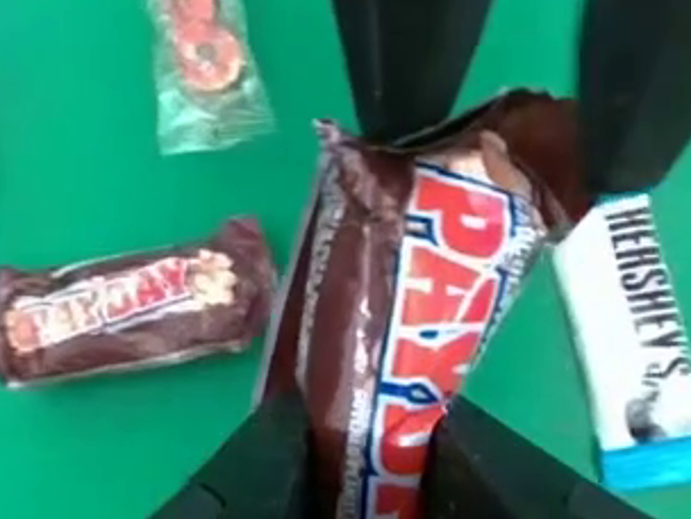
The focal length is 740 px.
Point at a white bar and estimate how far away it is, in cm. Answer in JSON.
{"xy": [642, 333], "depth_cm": 21.5}
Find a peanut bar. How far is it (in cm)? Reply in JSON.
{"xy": [414, 356], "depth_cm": 8.7}
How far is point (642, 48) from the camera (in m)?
0.064
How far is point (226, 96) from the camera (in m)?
0.249
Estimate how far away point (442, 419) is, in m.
0.092
